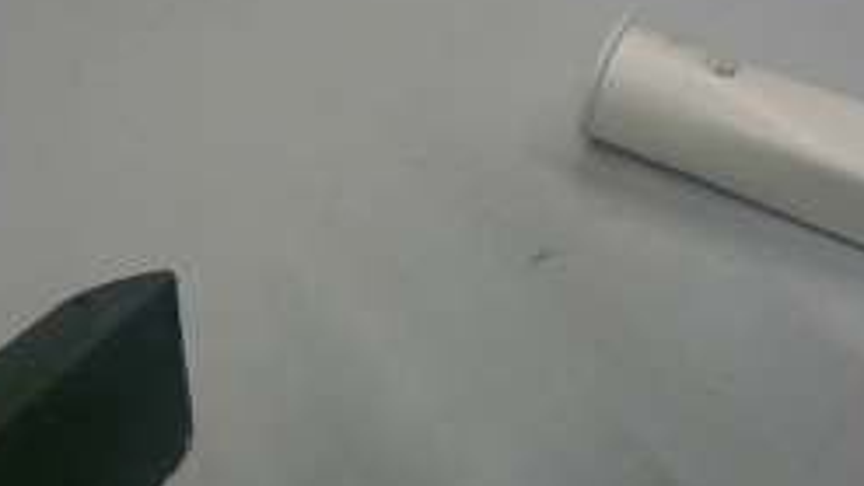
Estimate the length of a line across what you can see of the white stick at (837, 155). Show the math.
True size: about 2.4 cm
Endpoints: (814, 226), (855, 103)
Size in pixels = sqrt((855 - 814)^2 + (226 - 103)^2) = 130 px
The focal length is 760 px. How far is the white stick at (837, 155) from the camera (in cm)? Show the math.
Distance = focal length * true size / size in pixels = 760 * 2.4 / 130 = 14.0 cm
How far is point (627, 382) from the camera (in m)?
0.139
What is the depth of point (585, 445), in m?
0.134
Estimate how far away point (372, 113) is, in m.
0.179
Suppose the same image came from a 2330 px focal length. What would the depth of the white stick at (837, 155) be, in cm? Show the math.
Distance = focal length * true size / size in pixels = 2330 * 2.4 / 130 = 43.0 cm
